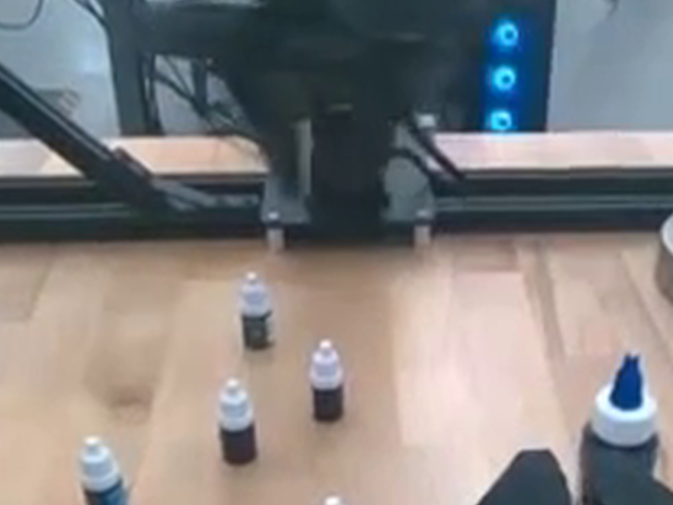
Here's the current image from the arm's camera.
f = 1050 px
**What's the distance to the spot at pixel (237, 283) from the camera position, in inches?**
I'd estimate 29.3 in.

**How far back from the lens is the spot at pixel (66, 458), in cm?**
That's 58.2 cm.

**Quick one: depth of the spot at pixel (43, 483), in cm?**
Somewhere near 56.3 cm.

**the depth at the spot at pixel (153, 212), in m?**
0.797 m.

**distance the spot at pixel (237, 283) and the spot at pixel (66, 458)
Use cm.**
Close to 20.0 cm.

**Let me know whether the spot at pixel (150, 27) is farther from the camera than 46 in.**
no

